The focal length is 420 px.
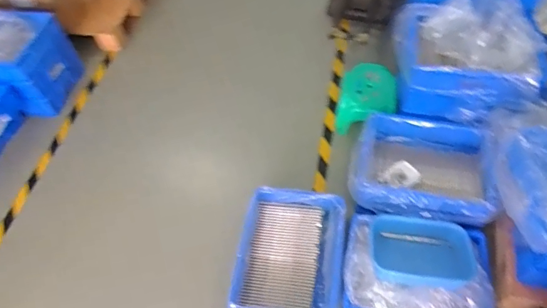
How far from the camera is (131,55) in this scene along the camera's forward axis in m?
1.737

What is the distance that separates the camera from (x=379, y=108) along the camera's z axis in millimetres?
1496

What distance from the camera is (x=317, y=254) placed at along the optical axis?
4.254ft

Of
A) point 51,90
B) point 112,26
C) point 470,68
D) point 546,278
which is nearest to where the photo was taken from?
point 546,278

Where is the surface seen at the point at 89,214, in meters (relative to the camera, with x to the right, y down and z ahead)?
(-0.749, 0.248, 1.783)

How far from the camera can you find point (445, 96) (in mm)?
1296

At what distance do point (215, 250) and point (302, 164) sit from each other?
534mm

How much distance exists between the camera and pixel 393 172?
131.5cm

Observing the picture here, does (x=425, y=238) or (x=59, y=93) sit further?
(x=59, y=93)

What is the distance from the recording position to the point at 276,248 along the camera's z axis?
1329 mm

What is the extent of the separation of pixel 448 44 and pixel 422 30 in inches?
4.54

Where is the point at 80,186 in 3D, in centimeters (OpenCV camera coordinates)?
(-76.9, 12.9, 173.9)

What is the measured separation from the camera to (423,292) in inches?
44.89

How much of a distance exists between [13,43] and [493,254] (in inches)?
62.19

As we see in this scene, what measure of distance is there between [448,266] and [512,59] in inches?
24.50

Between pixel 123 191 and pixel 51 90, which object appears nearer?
pixel 51 90

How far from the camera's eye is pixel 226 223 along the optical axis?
1.853m

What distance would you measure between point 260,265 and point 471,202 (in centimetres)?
65.2

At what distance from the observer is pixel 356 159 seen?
1361 mm

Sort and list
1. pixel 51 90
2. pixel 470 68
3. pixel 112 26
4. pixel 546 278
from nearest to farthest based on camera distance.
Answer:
1. pixel 546 278
2. pixel 470 68
3. pixel 51 90
4. pixel 112 26

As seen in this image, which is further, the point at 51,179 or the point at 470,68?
the point at 51,179

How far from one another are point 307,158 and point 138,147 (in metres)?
0.702

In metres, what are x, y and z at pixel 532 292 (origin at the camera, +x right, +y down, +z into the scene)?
(0.722, 0.383, 1.135)
